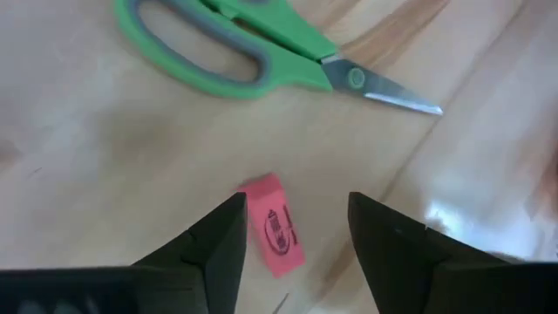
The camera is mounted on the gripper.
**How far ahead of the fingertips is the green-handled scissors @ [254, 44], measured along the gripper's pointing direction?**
About 0.044 m.

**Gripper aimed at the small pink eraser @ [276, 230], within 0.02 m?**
No.

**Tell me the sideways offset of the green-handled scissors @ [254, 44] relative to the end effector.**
Left by 0.021 m.

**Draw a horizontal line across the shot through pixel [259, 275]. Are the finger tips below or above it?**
Above.

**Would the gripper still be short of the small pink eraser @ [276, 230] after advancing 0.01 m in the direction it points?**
Yes.

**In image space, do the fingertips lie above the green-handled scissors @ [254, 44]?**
No.

